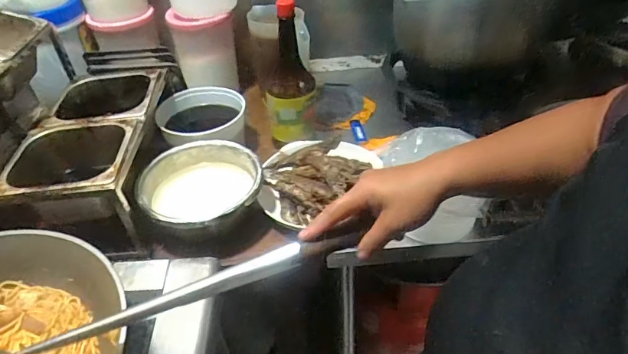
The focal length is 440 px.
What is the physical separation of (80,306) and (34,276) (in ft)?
0.290

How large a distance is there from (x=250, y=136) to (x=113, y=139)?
31.9 centimetres

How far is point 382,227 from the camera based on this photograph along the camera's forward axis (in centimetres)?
40.9

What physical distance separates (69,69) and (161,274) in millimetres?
529

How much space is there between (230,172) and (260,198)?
7.9 centimetres

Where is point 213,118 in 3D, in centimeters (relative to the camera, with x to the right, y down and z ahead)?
(-21.3, -12.4, 93.5)

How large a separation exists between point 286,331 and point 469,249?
26.70 inches

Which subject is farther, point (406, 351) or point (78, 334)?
point (406, 351)

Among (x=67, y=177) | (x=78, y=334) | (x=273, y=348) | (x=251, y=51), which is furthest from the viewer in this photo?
(x=273, y=348)

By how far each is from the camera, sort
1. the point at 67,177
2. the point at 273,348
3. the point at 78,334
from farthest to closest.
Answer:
the point at 273,348 > the point at 67,177 > the point at 78,334

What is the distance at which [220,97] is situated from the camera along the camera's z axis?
0.909m

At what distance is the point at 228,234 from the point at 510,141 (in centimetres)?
42.8

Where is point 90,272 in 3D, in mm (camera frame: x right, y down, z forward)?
(-270, 115, 535)

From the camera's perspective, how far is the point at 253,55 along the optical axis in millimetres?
1011

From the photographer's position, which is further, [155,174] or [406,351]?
[406,351]

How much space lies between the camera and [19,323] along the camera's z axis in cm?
51.8

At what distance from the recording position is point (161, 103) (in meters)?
0.899

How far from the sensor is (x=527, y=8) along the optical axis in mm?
820

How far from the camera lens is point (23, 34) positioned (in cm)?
81.8

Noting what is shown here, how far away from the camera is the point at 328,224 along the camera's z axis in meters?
0.414

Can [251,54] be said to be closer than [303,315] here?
Yes

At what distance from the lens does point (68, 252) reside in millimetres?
550

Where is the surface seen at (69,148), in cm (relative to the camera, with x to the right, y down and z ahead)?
(-39.7, -4.7, 71.6)
